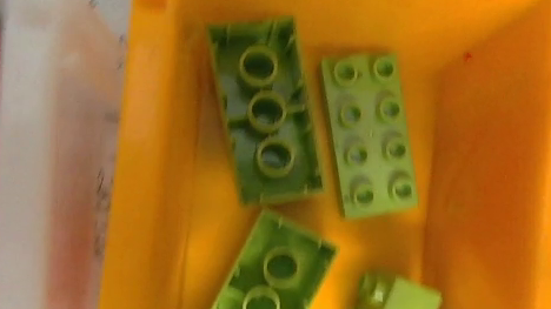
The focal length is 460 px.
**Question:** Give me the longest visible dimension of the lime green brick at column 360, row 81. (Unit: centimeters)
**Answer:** 6.3cm

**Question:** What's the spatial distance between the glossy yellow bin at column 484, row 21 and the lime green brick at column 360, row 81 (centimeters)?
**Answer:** 5.0cm

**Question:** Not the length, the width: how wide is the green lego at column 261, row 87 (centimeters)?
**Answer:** 3.1cm

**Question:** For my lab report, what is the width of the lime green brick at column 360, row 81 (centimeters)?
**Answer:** 3.0cm

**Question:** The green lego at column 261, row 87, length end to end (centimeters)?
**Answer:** 6.2cm

